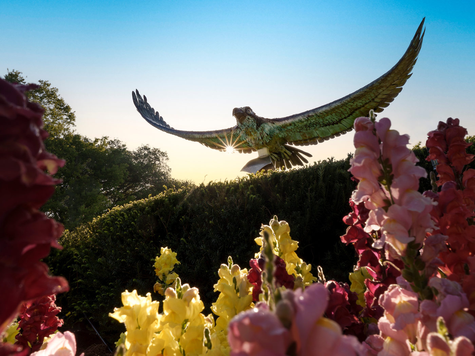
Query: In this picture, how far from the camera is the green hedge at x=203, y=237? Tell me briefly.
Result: Approximately 3.78 metres.
